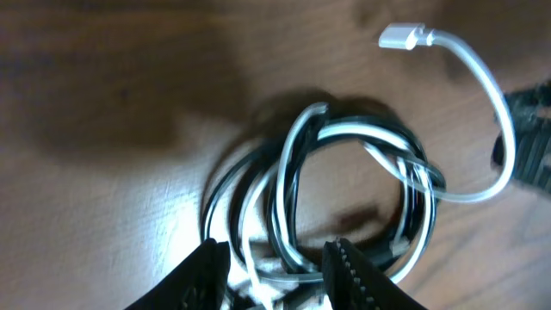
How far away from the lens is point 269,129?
140mm

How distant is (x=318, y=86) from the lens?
0.14 m

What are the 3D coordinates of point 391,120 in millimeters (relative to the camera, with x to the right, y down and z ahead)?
(66, -21, 163)

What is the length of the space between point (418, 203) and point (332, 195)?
5.6 centimetres

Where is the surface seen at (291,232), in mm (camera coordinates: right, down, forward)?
(7, 40, 145)

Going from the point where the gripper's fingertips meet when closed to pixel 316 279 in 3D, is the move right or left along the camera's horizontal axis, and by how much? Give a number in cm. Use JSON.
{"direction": "right", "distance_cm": 2.2}

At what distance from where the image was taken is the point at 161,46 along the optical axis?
0.12 metres

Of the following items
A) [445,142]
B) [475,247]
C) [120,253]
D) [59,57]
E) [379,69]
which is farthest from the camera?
[475,247]

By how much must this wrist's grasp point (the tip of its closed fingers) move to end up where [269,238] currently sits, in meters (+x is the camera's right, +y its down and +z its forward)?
(-0.003, 0.010, 0.051)

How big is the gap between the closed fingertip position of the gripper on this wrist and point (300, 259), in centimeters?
6.0

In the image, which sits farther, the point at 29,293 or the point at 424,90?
the point at 424,90

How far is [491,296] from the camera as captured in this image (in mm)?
237

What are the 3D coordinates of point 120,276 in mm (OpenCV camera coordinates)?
(-75, 58, 132)

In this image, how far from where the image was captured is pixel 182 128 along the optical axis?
0.13 meters

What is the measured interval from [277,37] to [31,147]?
0.11 m

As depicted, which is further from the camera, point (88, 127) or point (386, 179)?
point (386, 179)

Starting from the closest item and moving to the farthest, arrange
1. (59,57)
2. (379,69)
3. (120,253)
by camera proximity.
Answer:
(59,57)
(120,253)
(379,69)

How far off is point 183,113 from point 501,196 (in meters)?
0.23

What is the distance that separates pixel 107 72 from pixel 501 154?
0.16 meters

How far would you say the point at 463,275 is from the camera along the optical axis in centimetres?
21.8

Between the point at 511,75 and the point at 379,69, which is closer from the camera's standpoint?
the point at 379,69

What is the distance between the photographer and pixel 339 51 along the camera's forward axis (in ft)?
0.47

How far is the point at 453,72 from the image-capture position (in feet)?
0.56

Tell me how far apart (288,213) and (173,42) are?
0.10 meters

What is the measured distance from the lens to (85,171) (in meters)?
0.12

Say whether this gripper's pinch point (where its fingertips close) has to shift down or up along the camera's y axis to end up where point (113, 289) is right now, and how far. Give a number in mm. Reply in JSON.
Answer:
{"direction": "down", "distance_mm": 31}

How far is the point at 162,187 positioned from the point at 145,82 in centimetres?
4.7
